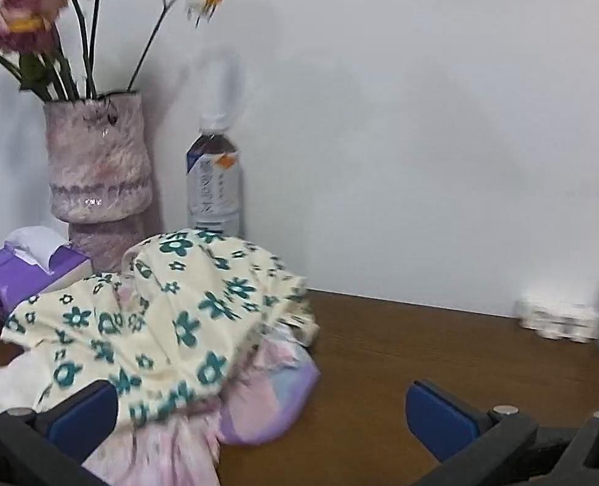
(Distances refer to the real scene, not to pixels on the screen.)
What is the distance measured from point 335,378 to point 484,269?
0.246 m

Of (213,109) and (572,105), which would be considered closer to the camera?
(572,105)

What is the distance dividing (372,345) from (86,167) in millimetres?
371

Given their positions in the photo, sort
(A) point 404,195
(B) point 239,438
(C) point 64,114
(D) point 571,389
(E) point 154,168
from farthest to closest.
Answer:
1. (E) point 154,168
2. (A) point 404,195
3. (C) point 64,114
4. (D) point 571,389
5. (B) point 239,438

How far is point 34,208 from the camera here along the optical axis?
2.210ft

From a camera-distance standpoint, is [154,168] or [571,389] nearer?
[571,389]

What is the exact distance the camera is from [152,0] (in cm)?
50.5

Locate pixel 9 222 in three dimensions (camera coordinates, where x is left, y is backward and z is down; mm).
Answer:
(514, -701, -44)

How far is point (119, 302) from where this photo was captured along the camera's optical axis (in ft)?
1.315

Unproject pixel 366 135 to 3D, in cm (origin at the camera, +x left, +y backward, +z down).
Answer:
(-7.8, -51.4, -12.4)

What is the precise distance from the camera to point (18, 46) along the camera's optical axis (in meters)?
0.355

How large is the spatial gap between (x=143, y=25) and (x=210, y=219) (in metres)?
0.274

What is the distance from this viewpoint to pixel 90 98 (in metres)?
0.455

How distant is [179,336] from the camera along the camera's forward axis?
1.146 feet

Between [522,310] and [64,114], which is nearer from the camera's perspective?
[64,114]

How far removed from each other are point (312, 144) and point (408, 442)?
0.345 m

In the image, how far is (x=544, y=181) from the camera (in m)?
0.480

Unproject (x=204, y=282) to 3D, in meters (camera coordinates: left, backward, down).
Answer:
(0.079, -0.375, 0.032)

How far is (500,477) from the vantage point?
0.224 ft

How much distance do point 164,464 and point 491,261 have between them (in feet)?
1.423

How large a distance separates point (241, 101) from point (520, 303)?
0.430 meters

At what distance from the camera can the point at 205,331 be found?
0.350m

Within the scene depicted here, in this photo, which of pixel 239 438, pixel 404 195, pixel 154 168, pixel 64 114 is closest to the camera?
pixel 239 438
